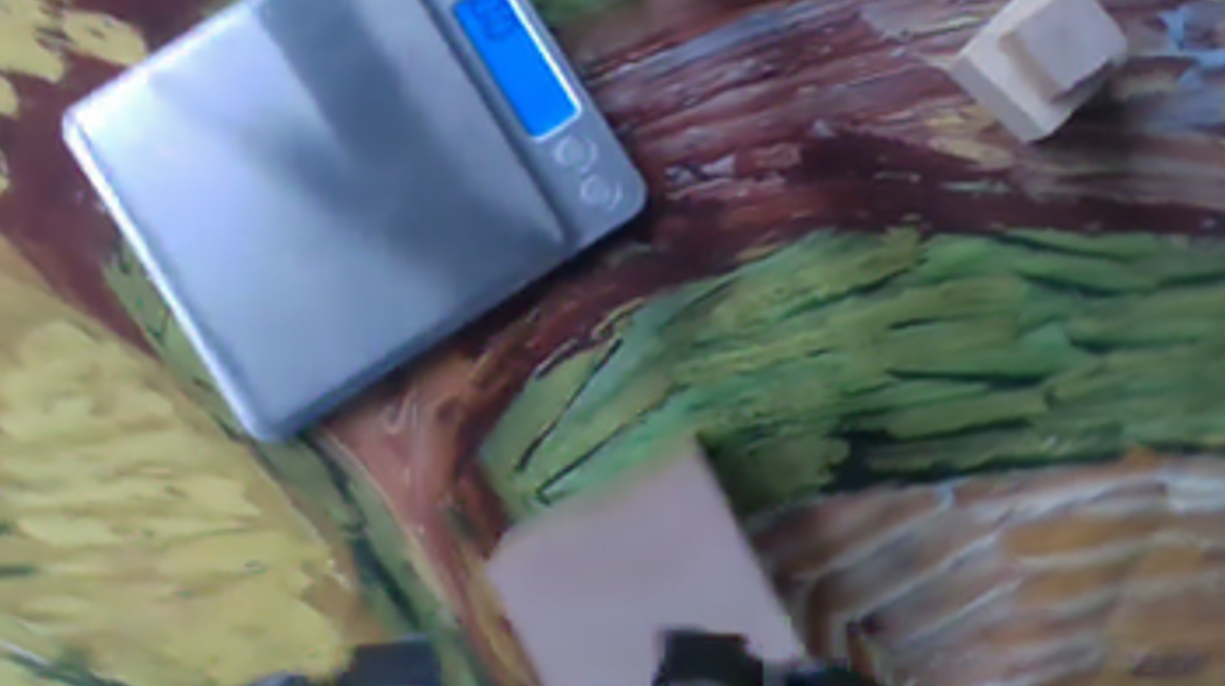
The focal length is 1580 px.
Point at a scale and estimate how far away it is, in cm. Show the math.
Position in the image: (351, 162)
Edges: (158, 285), (551, 36)
Span in the image = √((551 - 158)² + (285 - 36)²) = 465 px
True span ≈ 12.5 cm
Depth = focal length × true span / span in the image = 1580 × 12.5 / 465 = 42.5 cm
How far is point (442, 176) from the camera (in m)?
0.420
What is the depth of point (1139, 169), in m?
0.420
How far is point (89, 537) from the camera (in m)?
0.434
